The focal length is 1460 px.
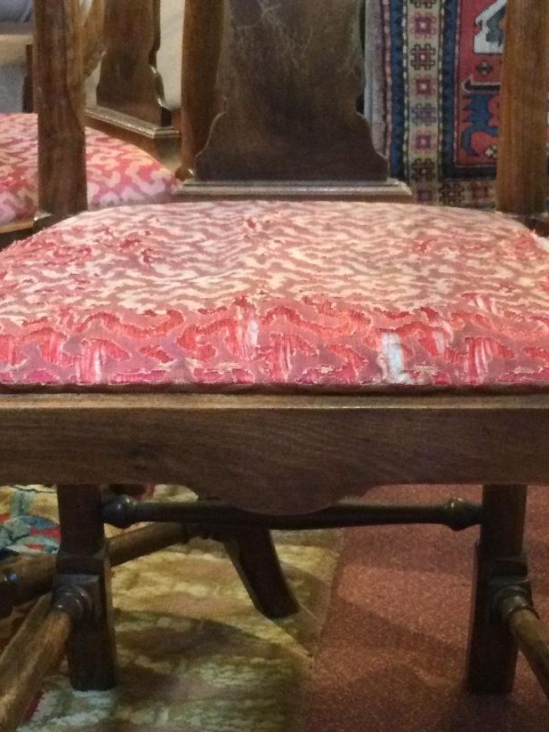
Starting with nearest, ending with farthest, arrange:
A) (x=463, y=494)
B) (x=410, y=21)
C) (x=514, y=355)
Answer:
(x=514, y=355), (x=463, y=494), (x=410, y=21)

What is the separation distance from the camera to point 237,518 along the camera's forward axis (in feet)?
4.30

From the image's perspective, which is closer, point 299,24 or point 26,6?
point 299,24

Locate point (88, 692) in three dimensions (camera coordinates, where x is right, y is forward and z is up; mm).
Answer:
(-179, 1411, -315)

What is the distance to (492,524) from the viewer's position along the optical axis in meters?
1.30

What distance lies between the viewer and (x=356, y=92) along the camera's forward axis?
126cm

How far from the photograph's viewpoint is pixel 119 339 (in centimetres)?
83

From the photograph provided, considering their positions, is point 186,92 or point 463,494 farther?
point 463,494

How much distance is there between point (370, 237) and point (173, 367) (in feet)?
0.84

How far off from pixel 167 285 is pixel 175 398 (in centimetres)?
10

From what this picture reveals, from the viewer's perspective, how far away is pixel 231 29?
4.13ft

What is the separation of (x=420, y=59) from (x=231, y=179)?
2.00m

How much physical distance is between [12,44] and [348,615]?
1.53m

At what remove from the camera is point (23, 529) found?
1.81 metres

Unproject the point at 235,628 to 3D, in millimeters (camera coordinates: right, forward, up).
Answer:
(-41, 1535, -276)

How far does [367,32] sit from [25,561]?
2.03 m

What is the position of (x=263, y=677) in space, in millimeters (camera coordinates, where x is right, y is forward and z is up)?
(-10, 1425, -304)

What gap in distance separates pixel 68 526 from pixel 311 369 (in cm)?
56

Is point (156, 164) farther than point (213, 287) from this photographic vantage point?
Yes

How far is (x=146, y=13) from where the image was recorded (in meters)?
1.47

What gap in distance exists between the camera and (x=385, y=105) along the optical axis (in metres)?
3.22

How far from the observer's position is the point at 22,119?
4.94 feet

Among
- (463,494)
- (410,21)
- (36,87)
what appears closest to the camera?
(36,87)
